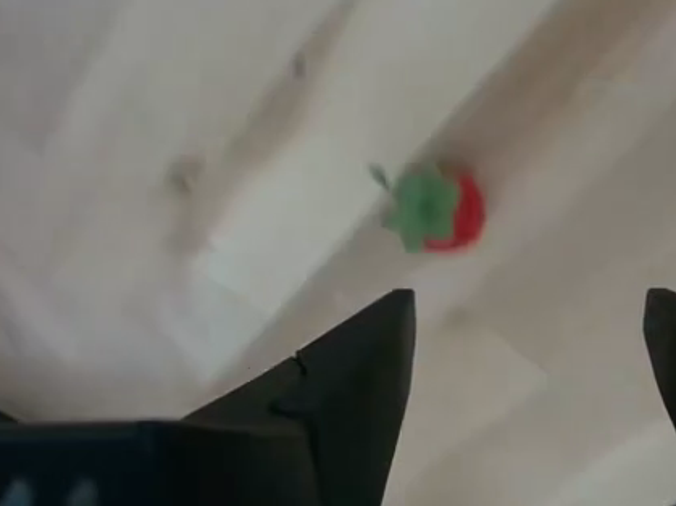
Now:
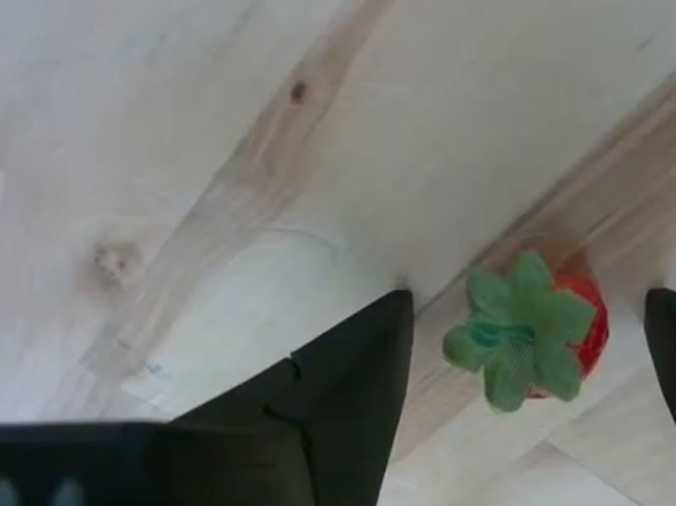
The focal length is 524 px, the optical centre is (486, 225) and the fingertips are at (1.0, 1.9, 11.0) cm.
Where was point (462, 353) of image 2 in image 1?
[390, 223]
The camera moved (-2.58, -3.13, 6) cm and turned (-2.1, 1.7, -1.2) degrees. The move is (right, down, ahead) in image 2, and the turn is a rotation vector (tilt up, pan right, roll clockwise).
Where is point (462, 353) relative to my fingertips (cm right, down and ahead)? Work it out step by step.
In image 1: (390, 223)
Lens distortion: small
Corrected for the turn = (390, 223) rotated by (2.1, -1.7, 1.2) degrees = (374, 202)
Parallax in y = 202 − 353 = -151 px
Pixels from centre = 202 − 225 = -23 px
Depth = (focal length × move down − pixels from centre × move ahead) / parallax = (524 × (-3.13) − (-23) × 6) / (-151) = (-1640.12 − (-138)) / (-151) = -1502.12 / (-151) = 9.9 cm
Right of the camera = (x − centre x) × depth / focal length = (462 − 486) × 9.9 / 524 = -0.5 cm
Down from the camera = (y − centre y) × depth / focal length = (353 − 225) × 9.9 / 524 = 2.4 cm
From the fingertips = (right, down, depth) − fingertips = (-0.5, 2.4, 9.9) − (1.0, 1.9, 11.0) = (-1.5, 0.5, -1.1) cm
Would the fingertips close on that exact spot? yes
